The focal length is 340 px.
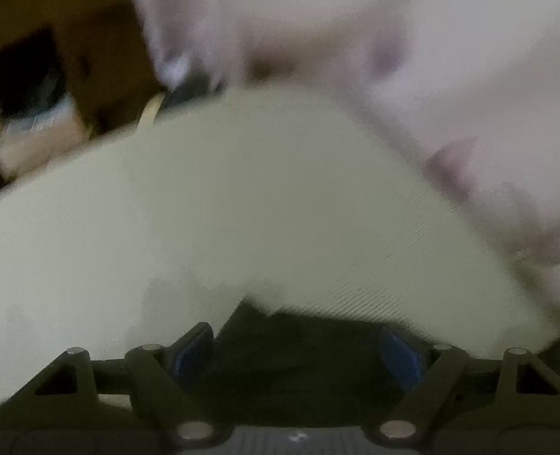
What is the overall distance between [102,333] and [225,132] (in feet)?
0.81

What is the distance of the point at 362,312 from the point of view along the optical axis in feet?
0.85

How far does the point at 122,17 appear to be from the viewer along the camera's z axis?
2.020 ft

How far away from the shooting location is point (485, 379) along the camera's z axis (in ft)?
0.22

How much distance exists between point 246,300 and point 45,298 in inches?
7.76

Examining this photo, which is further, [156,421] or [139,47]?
[139,47]

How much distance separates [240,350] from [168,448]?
156 millimetres

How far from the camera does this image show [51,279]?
0.914ft

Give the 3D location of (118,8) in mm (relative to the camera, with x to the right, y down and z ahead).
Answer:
(-362, -489, 593)

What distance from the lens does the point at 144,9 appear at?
1.943 feet

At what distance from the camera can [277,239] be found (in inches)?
11.70

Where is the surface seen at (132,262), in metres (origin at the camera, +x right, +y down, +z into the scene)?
(-0.131, 0.030, 0.288)

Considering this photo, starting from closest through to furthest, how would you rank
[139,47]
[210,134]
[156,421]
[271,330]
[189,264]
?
[156,421] → [271,330] → [189,264] → [210,134] → [139,47]

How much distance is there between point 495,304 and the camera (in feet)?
0.83

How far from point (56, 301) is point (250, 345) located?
0.650 ft

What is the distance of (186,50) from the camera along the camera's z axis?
65.5 centimetres

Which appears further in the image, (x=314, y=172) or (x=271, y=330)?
(x=314, y=172)
